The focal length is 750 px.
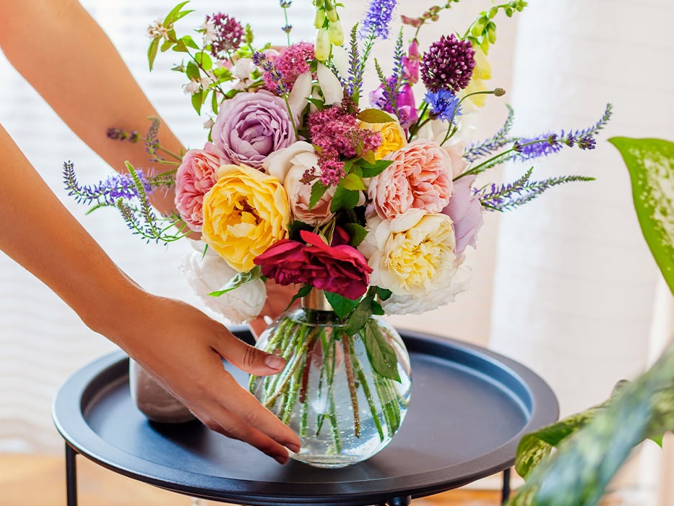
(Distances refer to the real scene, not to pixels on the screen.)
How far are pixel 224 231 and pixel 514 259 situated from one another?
1.08 metres

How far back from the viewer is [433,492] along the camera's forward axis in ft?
2.52

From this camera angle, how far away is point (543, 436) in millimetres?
433

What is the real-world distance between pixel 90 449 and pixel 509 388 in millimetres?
579

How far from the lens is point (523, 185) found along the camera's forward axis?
0.76m

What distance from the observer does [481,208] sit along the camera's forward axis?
0.75m

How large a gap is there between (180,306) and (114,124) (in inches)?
15.7

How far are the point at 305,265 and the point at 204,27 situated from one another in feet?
0.86

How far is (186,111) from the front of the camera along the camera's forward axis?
73.3 inches

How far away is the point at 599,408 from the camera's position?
0.43m

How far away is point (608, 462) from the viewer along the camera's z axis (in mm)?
264

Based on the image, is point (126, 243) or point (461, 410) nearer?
point (461, 410)

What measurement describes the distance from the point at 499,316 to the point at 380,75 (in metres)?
1.05

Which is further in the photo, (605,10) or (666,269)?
(605,10)

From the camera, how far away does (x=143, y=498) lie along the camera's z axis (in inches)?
75.0

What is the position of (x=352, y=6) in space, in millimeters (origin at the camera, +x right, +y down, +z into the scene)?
(36, -577, 1764)

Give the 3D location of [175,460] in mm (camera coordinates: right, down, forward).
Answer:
(-186, 237, 862)

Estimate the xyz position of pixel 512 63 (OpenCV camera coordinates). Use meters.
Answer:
(0.42, -0.45, 1.79)

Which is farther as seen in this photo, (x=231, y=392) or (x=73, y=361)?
(x=73, y=361)

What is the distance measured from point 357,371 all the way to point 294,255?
0.67ft

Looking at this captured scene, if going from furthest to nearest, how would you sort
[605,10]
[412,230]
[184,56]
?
[184,56] → [605,10] → [412,230]

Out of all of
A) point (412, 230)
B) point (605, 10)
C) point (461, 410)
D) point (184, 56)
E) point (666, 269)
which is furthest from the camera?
point (184, 56)

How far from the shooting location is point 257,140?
694mm
